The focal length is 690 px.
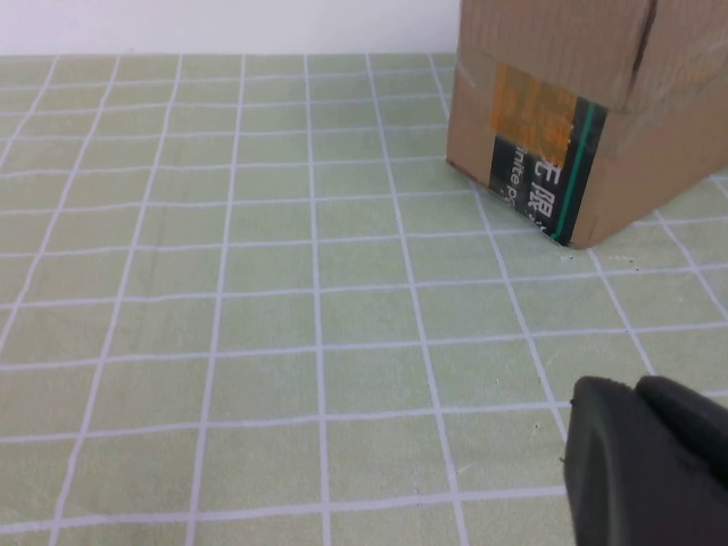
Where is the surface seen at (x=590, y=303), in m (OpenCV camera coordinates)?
(0.114, 0.007, 0.343)

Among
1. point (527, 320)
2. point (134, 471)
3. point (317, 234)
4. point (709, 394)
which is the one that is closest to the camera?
point (134, 471)

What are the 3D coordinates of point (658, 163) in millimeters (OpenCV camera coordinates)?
(154, -65, 361)

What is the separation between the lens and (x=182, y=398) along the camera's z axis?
0.301 metres

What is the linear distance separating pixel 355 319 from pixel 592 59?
15.9cm

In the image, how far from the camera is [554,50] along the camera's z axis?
32.2 cm

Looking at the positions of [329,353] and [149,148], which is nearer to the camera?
[329,353]

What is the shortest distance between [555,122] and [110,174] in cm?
27.0

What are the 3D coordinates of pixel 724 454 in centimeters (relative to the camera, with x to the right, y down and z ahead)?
(4.5, 2.0, 8.5)

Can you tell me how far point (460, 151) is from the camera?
41.7 centimetres

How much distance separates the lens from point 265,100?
509 millimetres

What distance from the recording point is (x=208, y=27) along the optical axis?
54.9 centimetres

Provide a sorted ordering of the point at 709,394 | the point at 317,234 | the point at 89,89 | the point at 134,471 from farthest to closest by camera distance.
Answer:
the point at 89,89 > the point at 317,234 > the point at 709,394 > the point at 134,471

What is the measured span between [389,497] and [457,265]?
144 millimetres

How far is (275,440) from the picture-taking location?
0.931 feet

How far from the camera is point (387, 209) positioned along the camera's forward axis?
40.5 centimetres

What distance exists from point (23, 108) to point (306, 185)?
0.762 feet

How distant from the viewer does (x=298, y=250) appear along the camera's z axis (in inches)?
14.88

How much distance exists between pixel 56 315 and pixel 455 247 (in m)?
0.208

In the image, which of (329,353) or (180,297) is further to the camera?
(180,297)

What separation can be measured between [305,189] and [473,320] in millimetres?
146

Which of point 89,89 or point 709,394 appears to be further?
point 89,89

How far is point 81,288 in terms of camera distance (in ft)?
1.170
